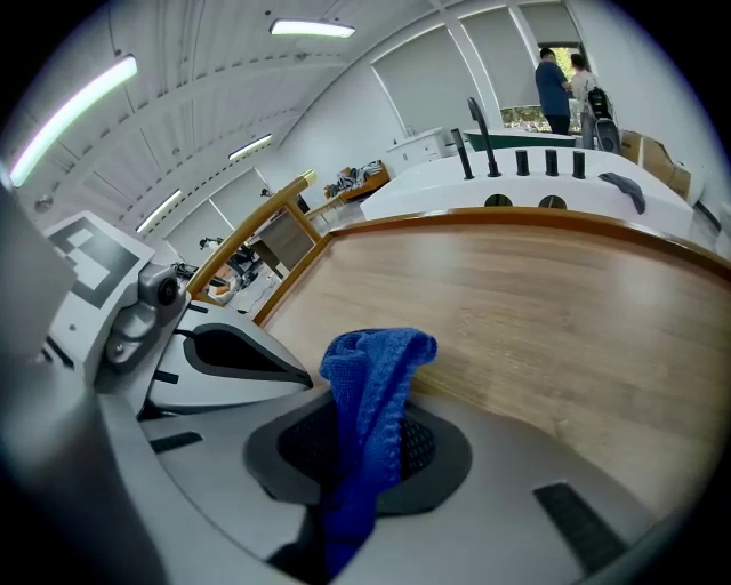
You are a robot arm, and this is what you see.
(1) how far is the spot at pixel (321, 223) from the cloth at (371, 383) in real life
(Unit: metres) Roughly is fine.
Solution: 4.39
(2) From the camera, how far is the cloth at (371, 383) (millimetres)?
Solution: 79
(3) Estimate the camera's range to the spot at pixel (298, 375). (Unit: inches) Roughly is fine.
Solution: 5
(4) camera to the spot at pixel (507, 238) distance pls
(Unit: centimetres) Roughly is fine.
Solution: 13
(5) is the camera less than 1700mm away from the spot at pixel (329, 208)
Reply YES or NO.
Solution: NO.
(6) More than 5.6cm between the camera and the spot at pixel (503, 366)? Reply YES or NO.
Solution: YES.
